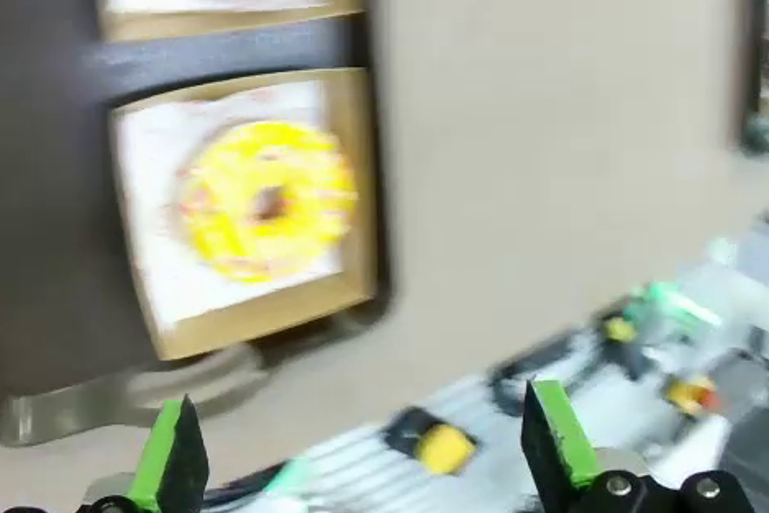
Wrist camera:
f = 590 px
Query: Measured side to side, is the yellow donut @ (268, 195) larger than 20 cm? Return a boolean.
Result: false
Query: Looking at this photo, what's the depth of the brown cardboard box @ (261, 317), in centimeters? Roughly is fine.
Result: It's about 35 cm away.
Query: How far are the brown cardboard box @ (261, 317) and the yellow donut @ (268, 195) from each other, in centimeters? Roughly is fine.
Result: 8 cm or so.
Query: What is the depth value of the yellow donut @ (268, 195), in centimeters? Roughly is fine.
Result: Around 32 cm.
